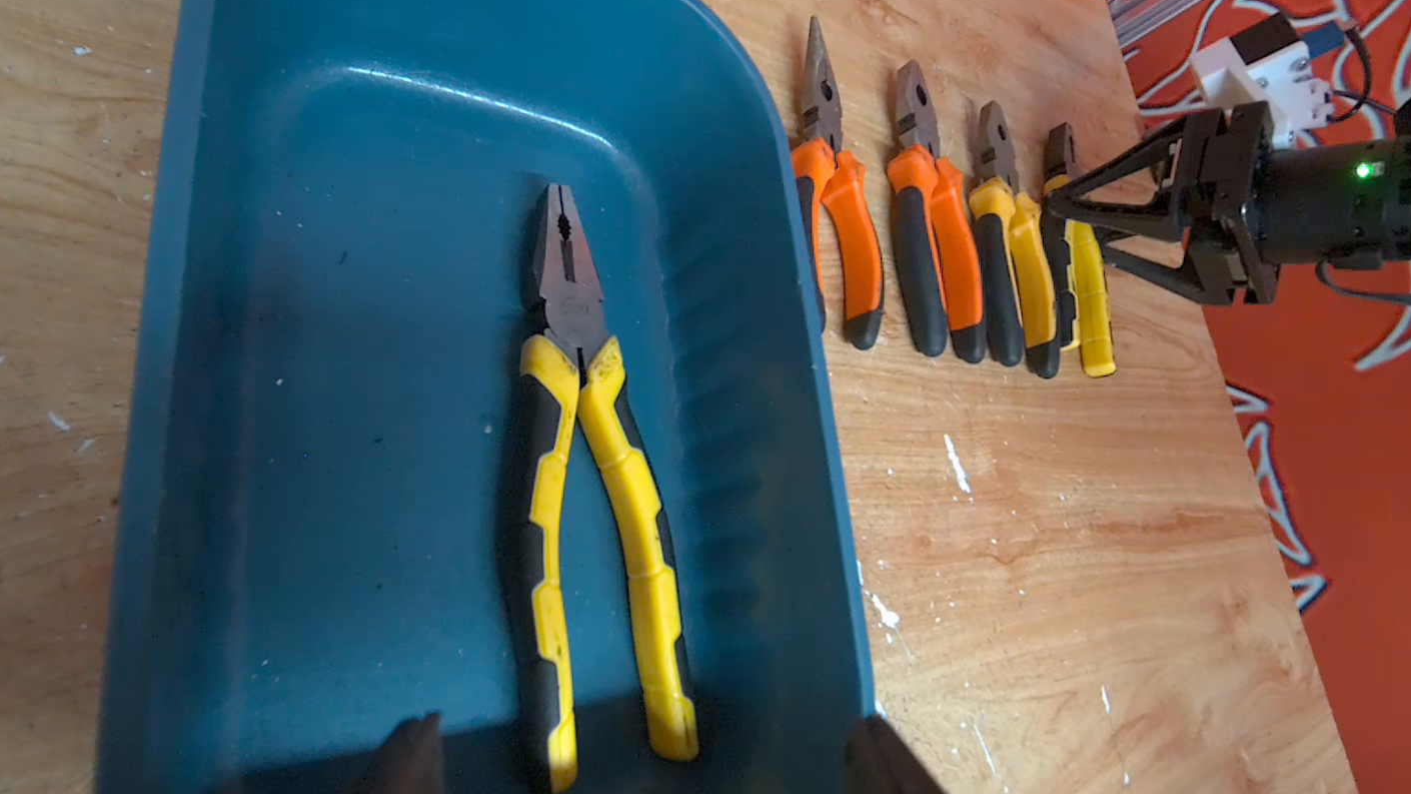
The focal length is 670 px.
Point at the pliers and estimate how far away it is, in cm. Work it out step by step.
Position in the image: (827, 170)
Edges: (808, 37), (859, 348)
Size in the image = sqrt((859 - 808)^2 + (348 - 37)^2) = 315 px
True size ≈ 15.2 cm
Distance from the camera = focal length * true size / size in the image = 670 * 15.2 / 315 = 32.3 cm
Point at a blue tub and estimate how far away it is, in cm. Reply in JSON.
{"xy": [426, 53], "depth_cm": 21.7}
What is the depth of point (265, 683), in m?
0.162
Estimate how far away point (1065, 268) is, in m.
0.410
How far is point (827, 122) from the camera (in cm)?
32.4
